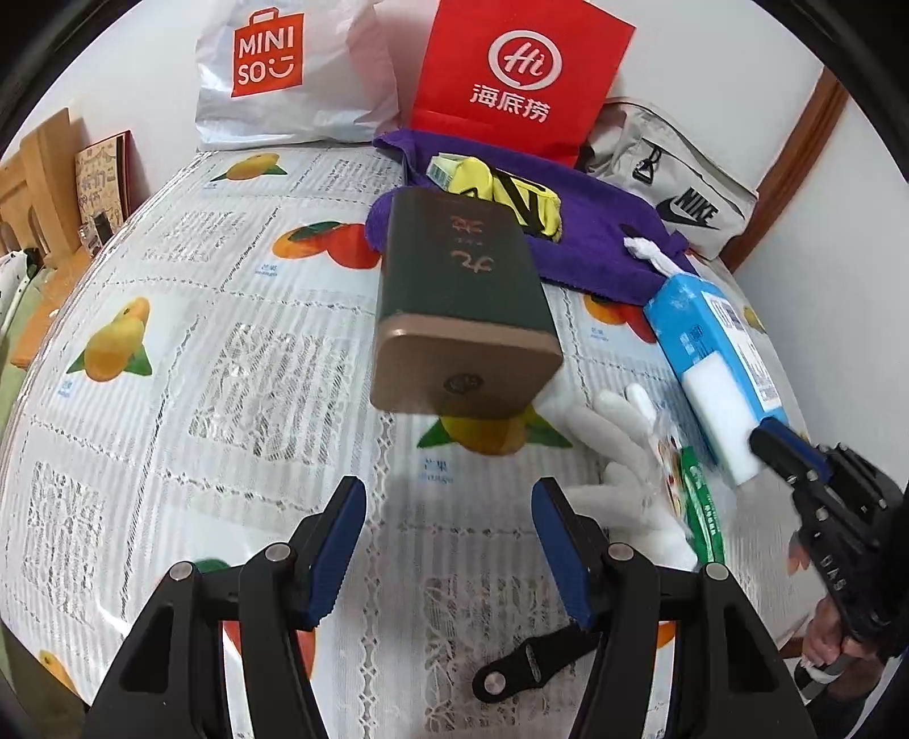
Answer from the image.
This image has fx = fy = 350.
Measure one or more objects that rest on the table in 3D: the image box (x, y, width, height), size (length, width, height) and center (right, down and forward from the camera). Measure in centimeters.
1. dark green box: [371, 188, 191, 230], [11.3, 7.6, 6.2], [-0.2, -3.8, 18.4] cm

